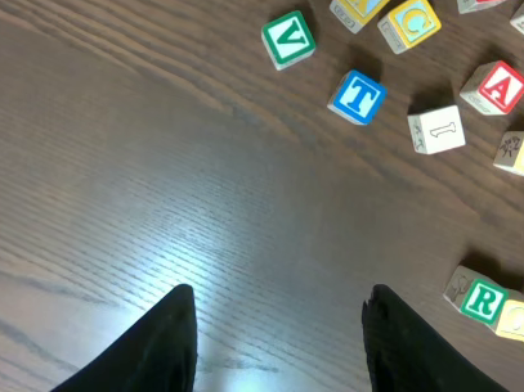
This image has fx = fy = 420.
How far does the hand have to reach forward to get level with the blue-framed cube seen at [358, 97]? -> 8.6 in
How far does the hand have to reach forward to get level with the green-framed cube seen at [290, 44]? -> 9.1 in
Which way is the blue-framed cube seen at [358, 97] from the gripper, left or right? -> Right
